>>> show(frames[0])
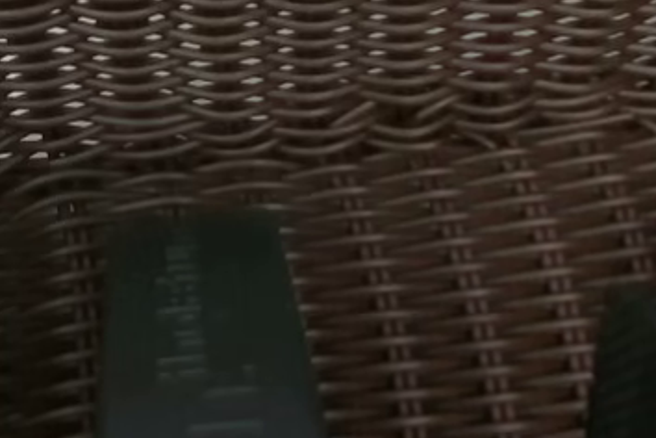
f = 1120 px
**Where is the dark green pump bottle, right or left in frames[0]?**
left

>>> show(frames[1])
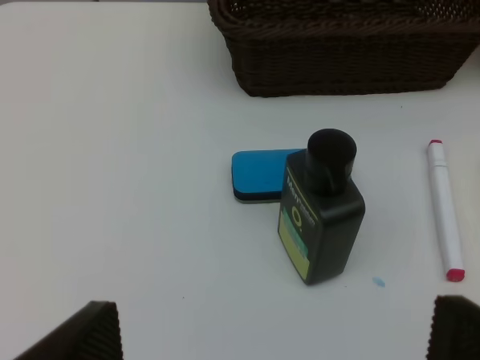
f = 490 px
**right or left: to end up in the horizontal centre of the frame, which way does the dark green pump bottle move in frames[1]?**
left

